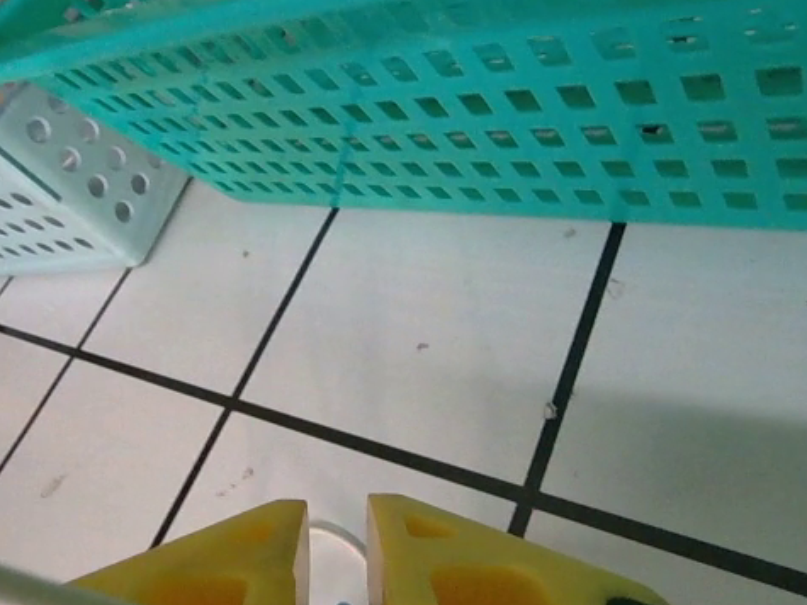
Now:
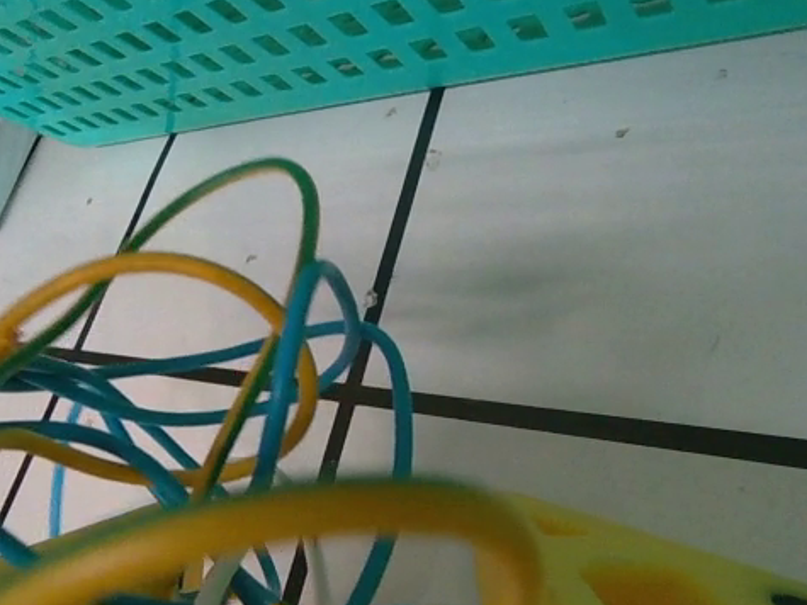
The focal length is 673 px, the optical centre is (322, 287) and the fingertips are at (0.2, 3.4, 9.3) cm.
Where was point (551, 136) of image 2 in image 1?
[739, 292]
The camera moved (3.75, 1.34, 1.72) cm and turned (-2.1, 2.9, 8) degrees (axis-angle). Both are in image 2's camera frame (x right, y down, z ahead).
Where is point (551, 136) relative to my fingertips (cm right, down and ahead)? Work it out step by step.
In image 1: (739, 292)
Lens distortion: small
Without the rotation = (739, 292) rotated by (2.1, -2.9, -8) degrees = (689, 213)
Shift in x = 689 - 551 = 138 px
Pixels from centre = 689 - 322 = 367 px
Depth = (focal length * move right - pixels from centre * move ahead) / shift = (673 * 3.75 - 367 * 1.72) / 138 = (2523.75 - 631.24) / 138 = 1892.51 / 138 = 13.7 cm
Right of the camera = (x - centre x) * depth / focal length = (551 - 322) * 13.7 / 673 = 4.7 cm
Down from the camera = (y - centre y) * depth / focal length = (136 - 287) * 13.7 / 673 = -3.1 cm
From the fingertips = (right, down, depth) - fingertips = (4.7, -3.1, 13.7) - (0.2, 3.4, 9.3) = (4.5, -6.5, 4.4) cm
Is that point where the fingertips would close? no
